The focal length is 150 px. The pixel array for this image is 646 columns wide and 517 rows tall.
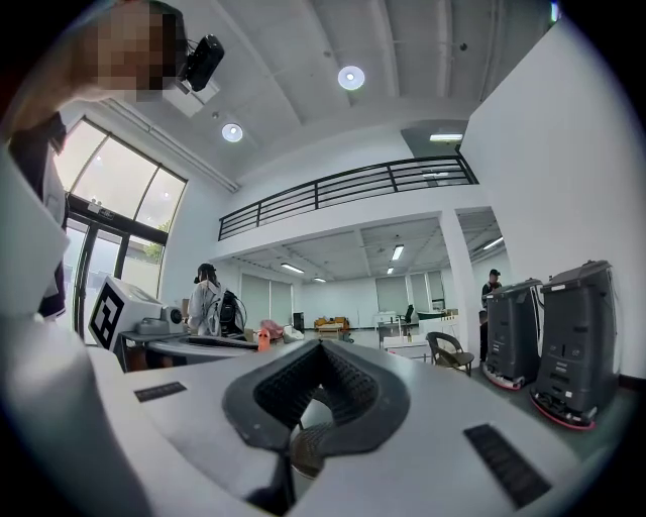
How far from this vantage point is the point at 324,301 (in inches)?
265.62

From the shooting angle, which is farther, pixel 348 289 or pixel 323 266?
pixel 348 289

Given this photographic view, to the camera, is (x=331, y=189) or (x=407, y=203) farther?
(x=331, y=189)

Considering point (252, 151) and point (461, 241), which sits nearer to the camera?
point (461, 241)

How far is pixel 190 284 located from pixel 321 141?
4604 millimetres

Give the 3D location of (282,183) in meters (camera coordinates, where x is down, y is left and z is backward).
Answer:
(-1.955, 0.996, -3.374)

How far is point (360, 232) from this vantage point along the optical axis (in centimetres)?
281.0

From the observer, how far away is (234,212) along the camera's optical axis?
11.696 ft

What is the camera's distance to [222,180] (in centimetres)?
364.5

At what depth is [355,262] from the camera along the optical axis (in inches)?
189.43

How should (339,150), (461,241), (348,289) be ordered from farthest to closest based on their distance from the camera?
(348,289)
(339,150)
(461,241)

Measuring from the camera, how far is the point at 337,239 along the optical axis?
3240 millimetres

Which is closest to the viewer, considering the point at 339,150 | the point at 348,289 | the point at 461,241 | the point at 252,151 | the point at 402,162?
the point at 461,241

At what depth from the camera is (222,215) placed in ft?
12.62

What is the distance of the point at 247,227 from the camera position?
3.38m

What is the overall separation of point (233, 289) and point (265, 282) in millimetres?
1526

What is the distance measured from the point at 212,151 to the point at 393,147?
188.80 inches

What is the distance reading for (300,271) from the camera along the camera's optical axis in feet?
15.79

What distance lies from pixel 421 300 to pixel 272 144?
7.88 metres

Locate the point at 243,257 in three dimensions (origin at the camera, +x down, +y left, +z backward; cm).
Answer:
(-17.0, 229.9, -411.6)

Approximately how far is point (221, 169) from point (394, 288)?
299.84 inches

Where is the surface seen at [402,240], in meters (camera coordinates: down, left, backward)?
(-0.565, -1.935, -3.465)

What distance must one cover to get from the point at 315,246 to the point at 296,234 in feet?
3.28
